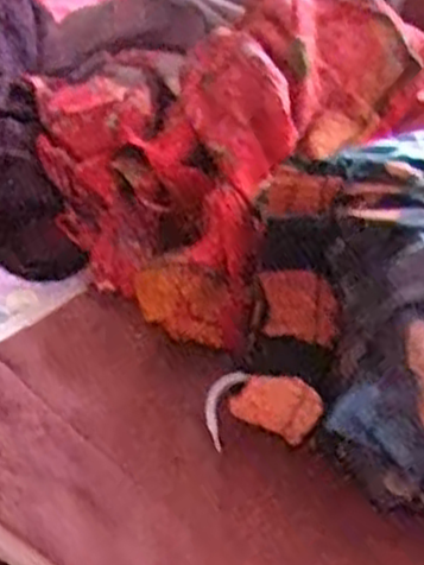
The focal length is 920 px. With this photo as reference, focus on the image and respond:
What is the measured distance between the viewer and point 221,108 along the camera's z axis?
0.730 m

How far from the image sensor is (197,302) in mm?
648

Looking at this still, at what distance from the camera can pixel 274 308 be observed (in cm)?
62.3

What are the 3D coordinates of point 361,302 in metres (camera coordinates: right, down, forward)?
(0.095, 0.013, 0.605)

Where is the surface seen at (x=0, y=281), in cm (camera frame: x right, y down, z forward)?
(-16.5, 0.0, 70.9)

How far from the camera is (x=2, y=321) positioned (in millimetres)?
655

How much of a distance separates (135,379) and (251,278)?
105 mm

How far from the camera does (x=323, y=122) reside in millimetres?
750

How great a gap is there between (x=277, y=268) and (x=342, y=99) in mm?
205

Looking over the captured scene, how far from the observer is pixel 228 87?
73.0 centimetres

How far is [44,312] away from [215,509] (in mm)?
194

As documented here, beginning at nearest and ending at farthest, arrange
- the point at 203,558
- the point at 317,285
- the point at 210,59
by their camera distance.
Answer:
the point at 203,558 → the point at 317,285 → the point at 210,59

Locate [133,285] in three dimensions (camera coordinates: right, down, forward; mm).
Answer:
(-58, 3, 676)

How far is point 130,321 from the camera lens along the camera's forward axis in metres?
0.653

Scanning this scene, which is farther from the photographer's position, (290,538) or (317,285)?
(317,285)

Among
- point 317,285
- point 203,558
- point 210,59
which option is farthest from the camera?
point 210,59

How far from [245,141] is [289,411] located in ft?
0.734

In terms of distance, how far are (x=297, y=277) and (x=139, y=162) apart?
194 millimetres

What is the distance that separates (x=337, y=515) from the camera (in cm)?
55.7

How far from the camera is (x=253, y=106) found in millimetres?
714

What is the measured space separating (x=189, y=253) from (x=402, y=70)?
0.256 m

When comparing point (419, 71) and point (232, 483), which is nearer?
point (232, 483)
